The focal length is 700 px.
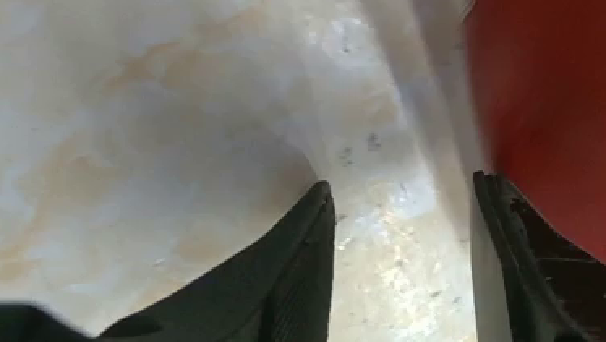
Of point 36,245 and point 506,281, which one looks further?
point 36,245

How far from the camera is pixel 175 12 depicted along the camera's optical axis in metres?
0.12

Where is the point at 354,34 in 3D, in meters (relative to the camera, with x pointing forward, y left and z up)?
(0.139, -0.010, 0.027)

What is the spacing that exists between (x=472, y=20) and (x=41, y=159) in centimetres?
7.7

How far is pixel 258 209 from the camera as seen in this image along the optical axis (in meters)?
0.15

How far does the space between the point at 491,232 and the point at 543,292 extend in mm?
35

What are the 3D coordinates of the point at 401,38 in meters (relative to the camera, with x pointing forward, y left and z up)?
(0.144, -0.021, 0.028)

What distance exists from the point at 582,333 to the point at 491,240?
0.05 metres

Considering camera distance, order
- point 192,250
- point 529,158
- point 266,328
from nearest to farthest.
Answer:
point 266,328
point 529,158
point 192,250

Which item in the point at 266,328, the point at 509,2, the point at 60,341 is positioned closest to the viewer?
the point at 60,341

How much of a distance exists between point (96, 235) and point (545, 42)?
3.47 inches

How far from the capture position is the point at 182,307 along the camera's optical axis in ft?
0.29

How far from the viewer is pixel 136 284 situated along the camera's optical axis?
147mm

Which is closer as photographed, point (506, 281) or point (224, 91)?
point (506, 281)

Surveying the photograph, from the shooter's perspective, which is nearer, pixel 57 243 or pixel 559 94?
pixel 559 94

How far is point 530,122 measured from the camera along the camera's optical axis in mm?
121

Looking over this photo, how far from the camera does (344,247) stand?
0.17 meters

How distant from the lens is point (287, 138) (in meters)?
0.14

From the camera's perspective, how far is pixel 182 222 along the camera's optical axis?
0.14 m

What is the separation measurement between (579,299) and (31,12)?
0.301ft

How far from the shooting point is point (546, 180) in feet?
0.42

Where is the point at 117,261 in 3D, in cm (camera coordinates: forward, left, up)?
(14.2, 3.4, -1.7)

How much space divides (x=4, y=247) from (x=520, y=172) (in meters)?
0.09
